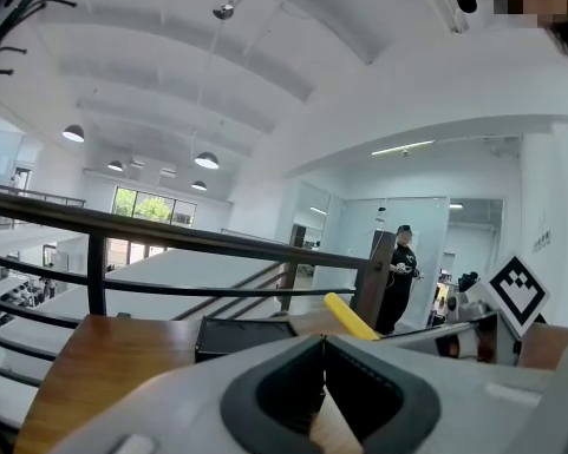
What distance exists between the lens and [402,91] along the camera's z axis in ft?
4.186

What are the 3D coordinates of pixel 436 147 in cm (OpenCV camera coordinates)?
(256.7, -149.2, 231.7)

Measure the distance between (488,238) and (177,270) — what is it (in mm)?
5810

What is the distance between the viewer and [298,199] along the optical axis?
352.4 cm

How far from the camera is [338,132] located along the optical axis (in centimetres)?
196.1

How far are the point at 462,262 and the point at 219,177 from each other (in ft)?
23.811

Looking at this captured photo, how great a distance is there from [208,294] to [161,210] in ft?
18.119

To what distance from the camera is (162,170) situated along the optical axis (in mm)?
4814

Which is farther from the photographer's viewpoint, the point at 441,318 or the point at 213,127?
the point at 213,127

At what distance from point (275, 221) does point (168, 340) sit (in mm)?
2929

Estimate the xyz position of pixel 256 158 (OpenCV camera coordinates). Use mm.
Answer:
(-688, -1667, 4333)

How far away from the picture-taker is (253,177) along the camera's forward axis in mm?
4316

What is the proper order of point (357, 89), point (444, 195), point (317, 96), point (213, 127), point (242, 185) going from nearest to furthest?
point (357, 89), point (444, 195), point (317, 96), point (213, 127), point (242, 185)

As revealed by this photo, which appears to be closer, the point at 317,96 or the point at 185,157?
the point at 317,96

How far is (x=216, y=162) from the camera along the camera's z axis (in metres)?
3.445

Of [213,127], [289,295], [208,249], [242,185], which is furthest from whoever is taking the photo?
[242,185]

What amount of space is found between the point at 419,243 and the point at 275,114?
3.728m

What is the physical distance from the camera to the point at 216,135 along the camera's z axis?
13.680ft

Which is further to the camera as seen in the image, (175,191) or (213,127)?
(175,191)

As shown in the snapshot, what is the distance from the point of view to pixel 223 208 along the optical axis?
5.683 meters

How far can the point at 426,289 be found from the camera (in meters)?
2.166

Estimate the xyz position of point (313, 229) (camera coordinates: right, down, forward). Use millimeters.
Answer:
(665, 49, 4021)

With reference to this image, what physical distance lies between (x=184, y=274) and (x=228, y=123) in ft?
10.999
